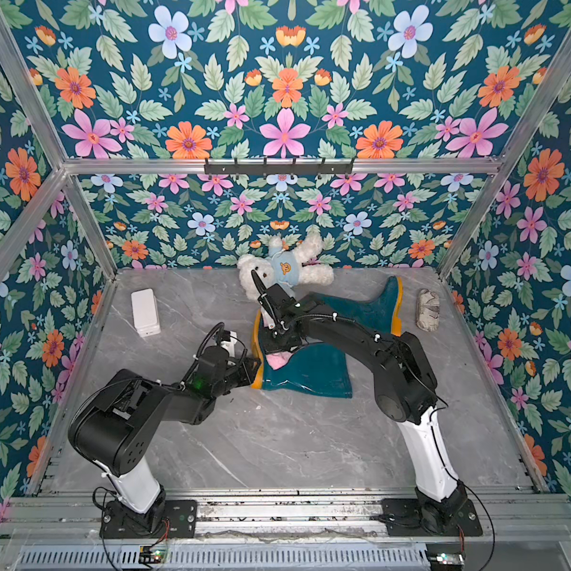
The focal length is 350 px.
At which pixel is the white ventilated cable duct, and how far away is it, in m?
(25, 558), 0.713 m
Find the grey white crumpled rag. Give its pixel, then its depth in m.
(427, 307), 1.076 m
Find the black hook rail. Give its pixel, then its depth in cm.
(294, 168), 93.5 cm
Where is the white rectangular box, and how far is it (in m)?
(144, 302), 1.075 m
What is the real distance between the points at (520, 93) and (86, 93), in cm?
102.6
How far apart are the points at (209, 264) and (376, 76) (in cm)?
73.6
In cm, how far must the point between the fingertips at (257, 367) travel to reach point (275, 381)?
6.4
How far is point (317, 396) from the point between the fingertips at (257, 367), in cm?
17.8
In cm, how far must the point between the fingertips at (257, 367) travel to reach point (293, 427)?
17.9
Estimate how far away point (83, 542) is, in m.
0.731
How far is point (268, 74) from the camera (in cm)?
78.7
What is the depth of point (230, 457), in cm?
83.8
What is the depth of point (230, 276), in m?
1.202
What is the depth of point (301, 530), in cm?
74.1
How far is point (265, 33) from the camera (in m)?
0.727
